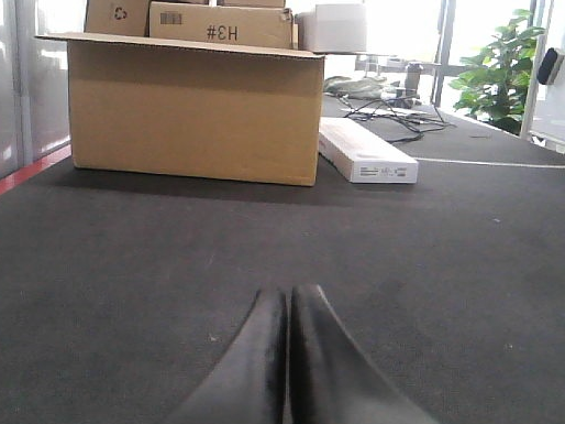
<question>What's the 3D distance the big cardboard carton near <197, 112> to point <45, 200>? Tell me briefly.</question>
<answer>The distance is about 291 mm.</answer>
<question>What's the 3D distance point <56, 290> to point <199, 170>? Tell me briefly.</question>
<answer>The distance is about 473 mm.</answer>
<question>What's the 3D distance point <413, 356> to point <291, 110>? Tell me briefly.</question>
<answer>The distance is about 570 mm.</answer>
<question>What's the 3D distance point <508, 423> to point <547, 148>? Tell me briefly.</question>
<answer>The distance is about 1494 mm.</answer>
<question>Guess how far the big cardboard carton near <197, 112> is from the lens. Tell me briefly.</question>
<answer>It's about 957 mm away.</answer>
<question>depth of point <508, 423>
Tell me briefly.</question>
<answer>About 404 mm from the camera.</answer>
